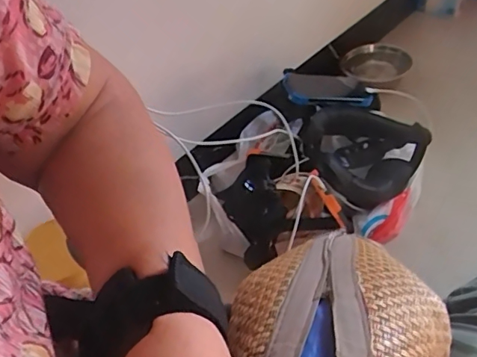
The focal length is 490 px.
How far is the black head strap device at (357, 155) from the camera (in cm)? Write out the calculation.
Endpoints: (308, 120), (413, 175)
Real size ≈ 19.5 cm
Size in the image = √((413 - 308)² + (175 - 120)²) = 119 px
Depth = focal length · real size / size in the image = 490 · 19.5 / 119 = 80.3 cm
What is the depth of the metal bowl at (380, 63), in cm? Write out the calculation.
Endpoints: (339, 63), (412, 63)
Real size ≈ 17.9 cm
Size in the image = 412 - 339 = 73 px
Depth = focal length · real size / size in the image = 490 · 17.9 / 73 = 120.2 cm
